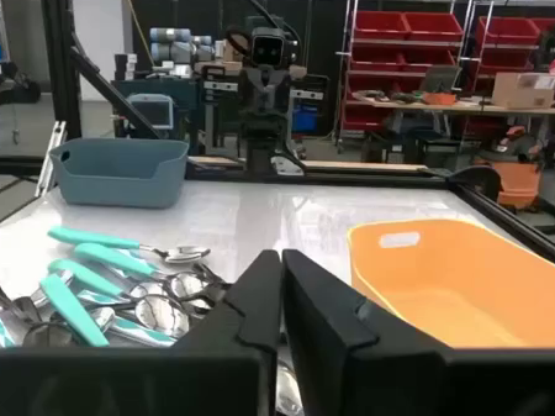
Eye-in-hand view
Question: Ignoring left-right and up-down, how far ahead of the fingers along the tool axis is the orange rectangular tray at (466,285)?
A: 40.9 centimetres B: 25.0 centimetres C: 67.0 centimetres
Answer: B

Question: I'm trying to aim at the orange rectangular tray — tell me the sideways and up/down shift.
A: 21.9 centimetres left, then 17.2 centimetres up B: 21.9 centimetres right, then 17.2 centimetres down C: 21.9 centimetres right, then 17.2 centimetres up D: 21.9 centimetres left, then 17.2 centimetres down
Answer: B

